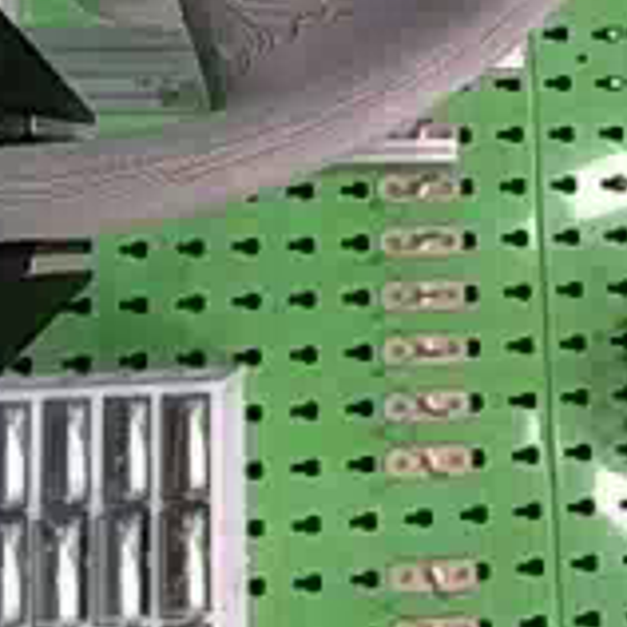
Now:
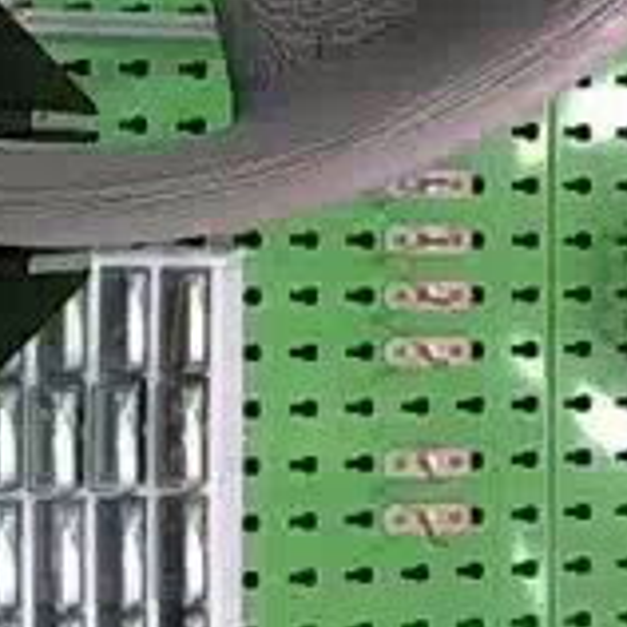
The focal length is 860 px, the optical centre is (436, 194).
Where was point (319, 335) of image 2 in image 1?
[320, 449]
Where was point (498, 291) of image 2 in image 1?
[495, 398]
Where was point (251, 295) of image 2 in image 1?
[252, 413]
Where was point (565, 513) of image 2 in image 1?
[575, 622]
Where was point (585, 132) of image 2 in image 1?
[574, 237]
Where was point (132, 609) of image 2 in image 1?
out of view
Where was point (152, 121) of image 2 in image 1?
[153, 241]
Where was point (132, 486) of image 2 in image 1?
[136, 618]
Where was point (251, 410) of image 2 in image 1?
[255, 530]
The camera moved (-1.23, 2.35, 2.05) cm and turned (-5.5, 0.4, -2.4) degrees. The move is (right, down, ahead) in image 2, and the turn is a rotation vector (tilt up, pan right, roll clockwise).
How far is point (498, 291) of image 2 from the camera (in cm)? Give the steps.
Same point in image 1: (495, 398)
Lens distortion: small
Without the rotation = (495, 398) rotated by (5.5, -0.4, 2.4) degrees = (481, 315)
Shift in y = 315 - 291 = 24 px
Pixels from centre = 315 - 194 = 121 px
Depth = (focal length * move down - pixels from centre * move ahead) / shift = (860 * 2.35 - 121 * 2.05) / 24 = (2021 - 248.05) / 24 = 1772.95 / 24 = 73.9 cm
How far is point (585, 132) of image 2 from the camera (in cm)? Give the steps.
Same point in image 1: (574, 237)
Lens distortion: small
Without the rotation = (574, 237) rotated by (5.5, -0.4, 2.4) degrees = (568, 160)
Shift in y = 160 - 132 = 28 px
Pixels from centre = 160 - 194 = -34 px
Depth = (focal length * move down - pixels from centre * move ahead) / shift = (860 * 2.35 - (-34) * 2.05) / 28 = (2021 - (-69.7)) / 28 = 2090.7 / 28 = 74.7 cm
